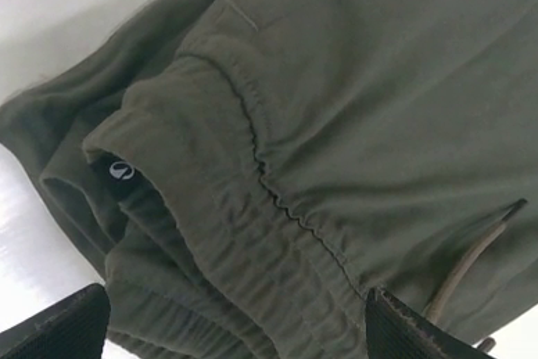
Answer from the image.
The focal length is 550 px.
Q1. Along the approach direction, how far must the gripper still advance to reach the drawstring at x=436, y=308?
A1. ~47 millimetres

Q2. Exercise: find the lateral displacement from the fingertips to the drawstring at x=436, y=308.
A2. 86 millimetres right

